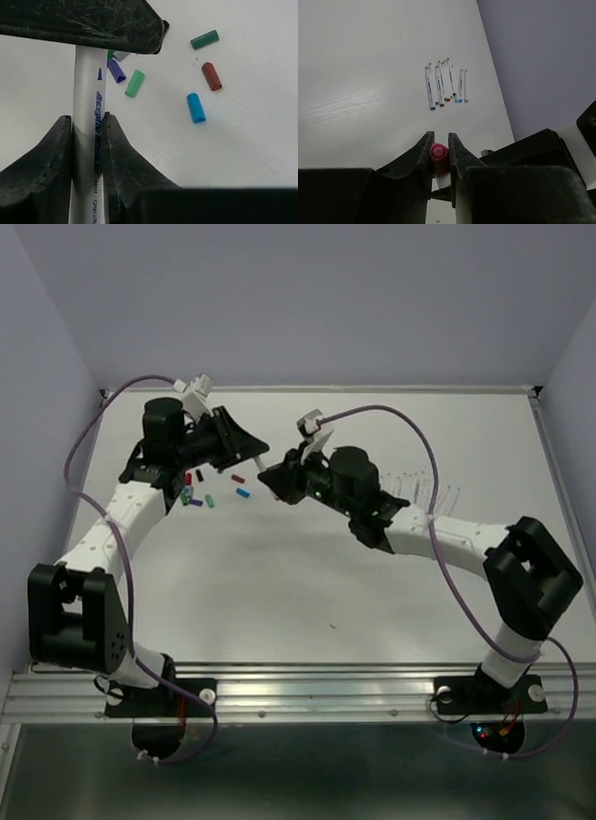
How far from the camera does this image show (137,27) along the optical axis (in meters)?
0.121

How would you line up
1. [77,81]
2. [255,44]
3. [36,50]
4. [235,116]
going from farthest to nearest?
[36,50]
[255,44]
[235,116]
[77,81]

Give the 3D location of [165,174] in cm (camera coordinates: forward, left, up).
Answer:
(34.6, -1.5, -5.9)

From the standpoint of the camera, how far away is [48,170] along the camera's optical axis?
0.284ft

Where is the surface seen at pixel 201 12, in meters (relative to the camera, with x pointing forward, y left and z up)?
(0.427, -0.063, 0.121)

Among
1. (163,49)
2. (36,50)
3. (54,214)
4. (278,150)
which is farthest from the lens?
(36,50)

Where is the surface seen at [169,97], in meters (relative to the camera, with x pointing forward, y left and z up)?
(0.384, -0.021, 0.016)

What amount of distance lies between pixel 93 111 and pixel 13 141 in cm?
30.9

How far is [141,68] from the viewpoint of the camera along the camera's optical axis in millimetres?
410

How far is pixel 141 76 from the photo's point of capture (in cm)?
40.0

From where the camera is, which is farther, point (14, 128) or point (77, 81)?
point (14, 128)

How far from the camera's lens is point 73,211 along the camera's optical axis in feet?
0.451

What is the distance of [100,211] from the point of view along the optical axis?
142 mm

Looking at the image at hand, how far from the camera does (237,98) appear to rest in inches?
14.37

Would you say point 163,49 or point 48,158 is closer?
point 48,158

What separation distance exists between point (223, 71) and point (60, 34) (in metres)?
0.289

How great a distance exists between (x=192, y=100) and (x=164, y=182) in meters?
0.288

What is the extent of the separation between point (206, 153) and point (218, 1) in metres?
0.195

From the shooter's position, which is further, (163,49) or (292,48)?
(163,49)

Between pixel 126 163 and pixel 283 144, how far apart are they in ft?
0.892

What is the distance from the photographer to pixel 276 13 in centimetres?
40.0

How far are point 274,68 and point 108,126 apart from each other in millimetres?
287

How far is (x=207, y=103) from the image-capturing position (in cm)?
37.0
